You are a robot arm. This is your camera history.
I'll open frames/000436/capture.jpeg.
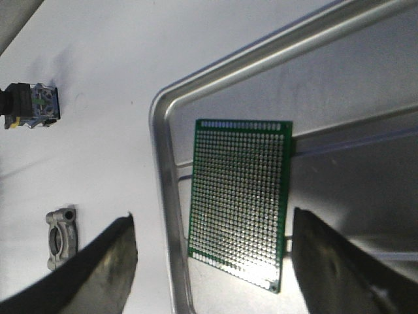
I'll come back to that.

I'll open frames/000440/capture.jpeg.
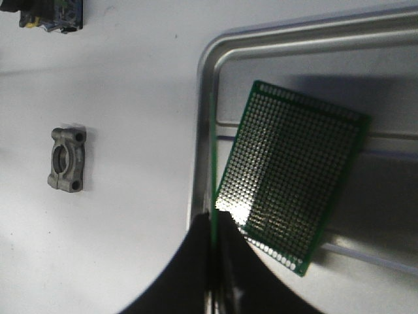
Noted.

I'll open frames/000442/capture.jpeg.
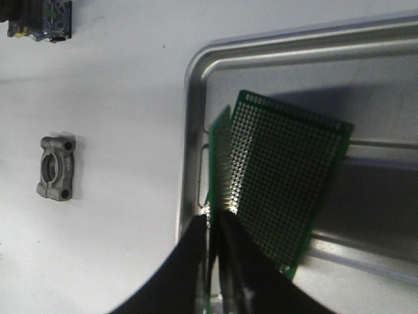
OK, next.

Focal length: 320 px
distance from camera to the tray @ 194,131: 0.19 m
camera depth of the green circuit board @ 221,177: 0.12 m
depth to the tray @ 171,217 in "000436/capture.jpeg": 0.19 m
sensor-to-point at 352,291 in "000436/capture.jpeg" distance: 0.07 m
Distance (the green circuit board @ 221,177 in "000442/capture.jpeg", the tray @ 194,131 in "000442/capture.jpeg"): 0.07 m
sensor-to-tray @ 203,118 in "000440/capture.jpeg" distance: 0.18 m
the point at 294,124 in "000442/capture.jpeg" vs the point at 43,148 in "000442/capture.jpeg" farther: the point at 43,148 in "000442/capture.jpeg"
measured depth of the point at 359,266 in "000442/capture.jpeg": 0.14 m
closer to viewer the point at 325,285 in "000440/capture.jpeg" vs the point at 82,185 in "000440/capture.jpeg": the point at 325,285 in "000440/capture.jpeg"
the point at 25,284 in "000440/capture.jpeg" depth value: 0.35 m
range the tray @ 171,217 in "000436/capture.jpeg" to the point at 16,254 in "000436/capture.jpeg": 0.29 m
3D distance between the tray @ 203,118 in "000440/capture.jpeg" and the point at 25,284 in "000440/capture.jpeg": 0.30 m
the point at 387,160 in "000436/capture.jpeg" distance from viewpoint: 0.12 m
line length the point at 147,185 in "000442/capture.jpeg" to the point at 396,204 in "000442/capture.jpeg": 0.15 m
